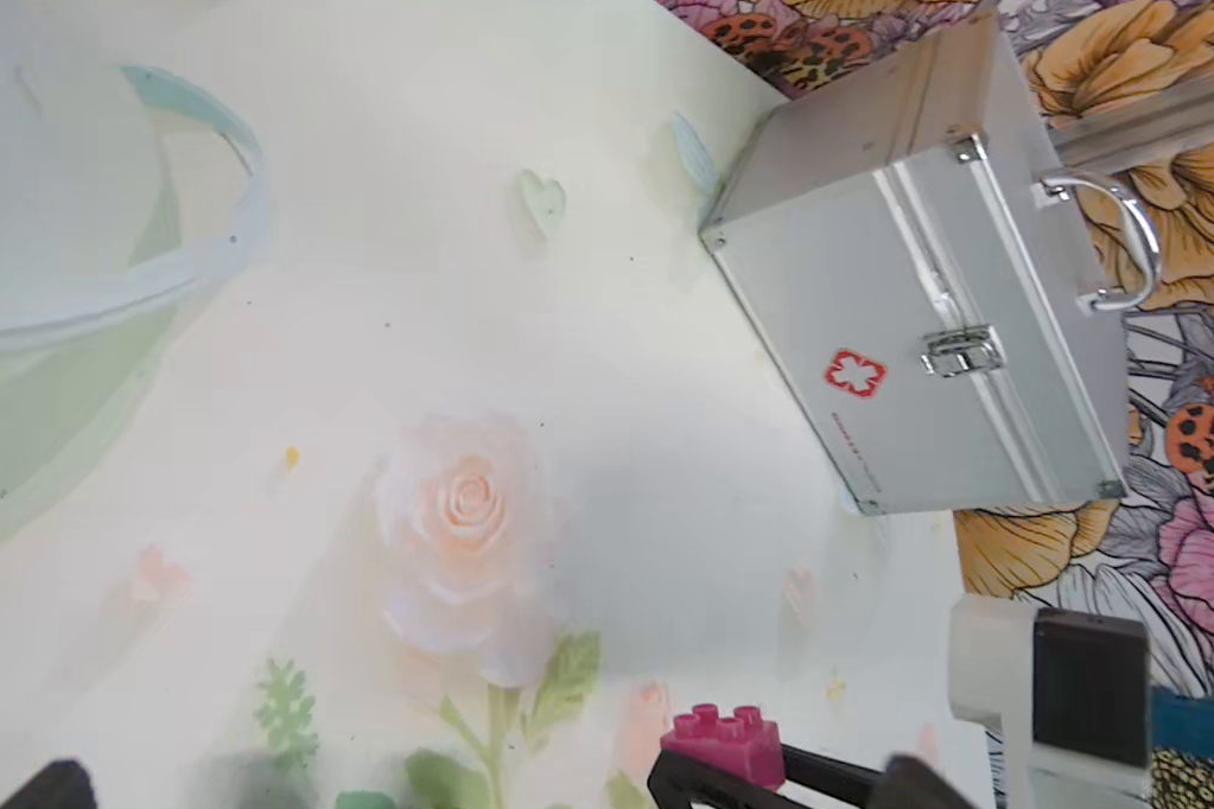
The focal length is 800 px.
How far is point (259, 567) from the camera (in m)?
0.283
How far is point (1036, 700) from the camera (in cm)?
21.6
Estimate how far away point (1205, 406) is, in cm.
66.2
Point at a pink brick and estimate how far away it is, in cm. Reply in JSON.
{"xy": [733, 743], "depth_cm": 28.0}
